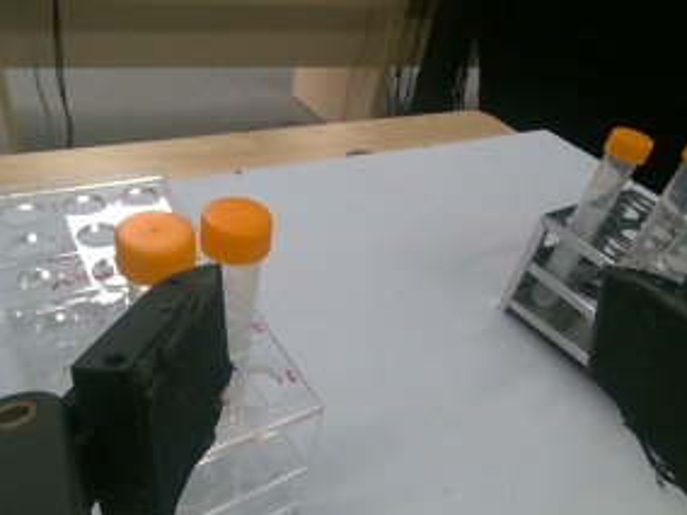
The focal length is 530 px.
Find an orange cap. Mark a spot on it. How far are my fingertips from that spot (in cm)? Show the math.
Where the fingertips would meet: pixel (400, 324), depth ≈ 11.4 cm
Orange cap: pixel (153, 238), depth ≈ 13.8 cm
Ahead = object depth - fingertip depth = 13.8 - 11.4 = 2.4 cm
Right of the fingertips ≈ -6.3 cm
Down from the fingertips ≈ -2.1 cm
Straight-line distance = √(ahead² + right² + down²) = √(2.4² + (-6.3)² + (-2.1)²) = 7.1 cm
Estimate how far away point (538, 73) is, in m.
1.328
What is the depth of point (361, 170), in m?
0.455
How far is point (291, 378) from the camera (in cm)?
17.8
